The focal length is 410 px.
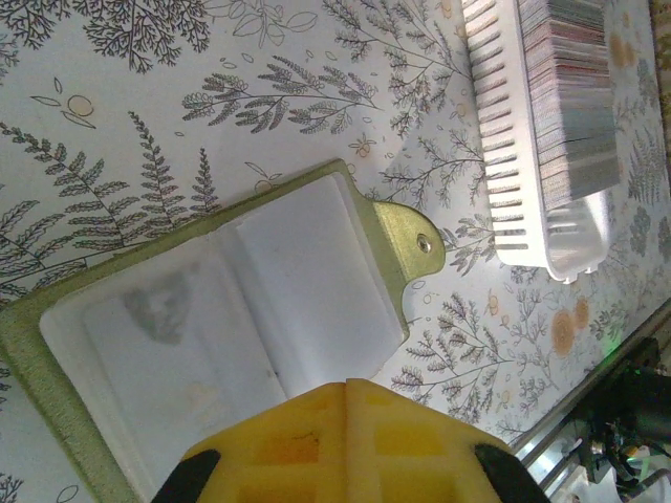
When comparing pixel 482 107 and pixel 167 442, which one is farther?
pixel 482 107

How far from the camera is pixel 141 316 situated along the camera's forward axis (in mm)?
125

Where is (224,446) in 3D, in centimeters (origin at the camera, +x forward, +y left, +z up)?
(6.5, 1.8, -3.1)

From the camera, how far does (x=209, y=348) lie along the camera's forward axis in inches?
5.59

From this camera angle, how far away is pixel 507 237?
279mm

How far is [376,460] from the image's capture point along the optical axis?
0.199 feet

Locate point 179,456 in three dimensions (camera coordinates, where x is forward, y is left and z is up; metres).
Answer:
(0.129, 0.051, -0.065)

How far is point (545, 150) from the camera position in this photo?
0.246m

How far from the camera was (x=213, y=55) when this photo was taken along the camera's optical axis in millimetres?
170

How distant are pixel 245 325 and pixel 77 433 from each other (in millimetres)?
62

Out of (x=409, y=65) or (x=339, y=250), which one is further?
(x=409, y=65)

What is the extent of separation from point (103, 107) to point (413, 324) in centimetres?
18.2

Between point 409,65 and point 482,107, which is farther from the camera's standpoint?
point 482,107

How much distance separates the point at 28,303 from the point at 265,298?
8.0 centimetres

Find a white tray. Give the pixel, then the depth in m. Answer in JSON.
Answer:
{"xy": [503, 157], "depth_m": 0.268}

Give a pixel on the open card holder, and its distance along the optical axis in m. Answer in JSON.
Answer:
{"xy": [231, 314], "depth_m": 0.152}

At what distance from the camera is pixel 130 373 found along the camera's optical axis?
0.120m

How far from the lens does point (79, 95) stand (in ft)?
0.460

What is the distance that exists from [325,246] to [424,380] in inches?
4.31
